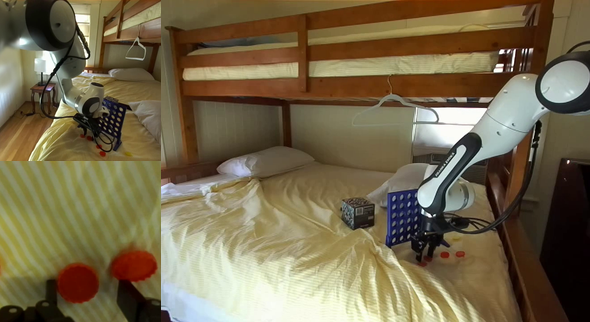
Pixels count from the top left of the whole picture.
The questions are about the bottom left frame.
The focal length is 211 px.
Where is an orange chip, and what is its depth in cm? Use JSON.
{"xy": [77, 284], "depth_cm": 15.9}
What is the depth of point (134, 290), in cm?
14.5
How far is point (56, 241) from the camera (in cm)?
14.7
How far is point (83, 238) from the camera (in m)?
0.147
